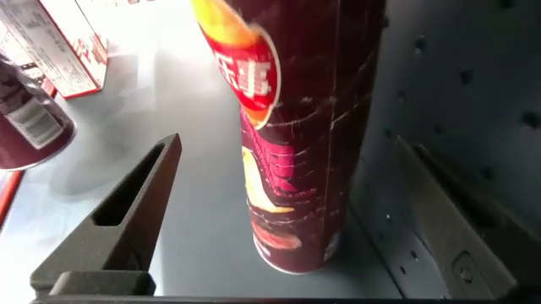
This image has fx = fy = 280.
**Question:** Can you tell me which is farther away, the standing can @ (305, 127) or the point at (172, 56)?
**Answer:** point at (172, 56)

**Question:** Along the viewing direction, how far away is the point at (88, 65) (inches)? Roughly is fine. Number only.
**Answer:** 13

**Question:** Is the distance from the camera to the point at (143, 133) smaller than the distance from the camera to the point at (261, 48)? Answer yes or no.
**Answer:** No.

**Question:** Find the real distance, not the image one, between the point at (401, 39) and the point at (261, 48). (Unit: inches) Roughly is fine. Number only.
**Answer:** 3

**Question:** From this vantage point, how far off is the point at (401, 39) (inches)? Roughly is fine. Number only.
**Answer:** 4

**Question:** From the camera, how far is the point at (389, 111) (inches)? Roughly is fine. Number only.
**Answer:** 5

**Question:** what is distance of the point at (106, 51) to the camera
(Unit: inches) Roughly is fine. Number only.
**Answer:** 17

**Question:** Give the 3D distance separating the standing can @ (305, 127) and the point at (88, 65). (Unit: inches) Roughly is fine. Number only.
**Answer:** 14

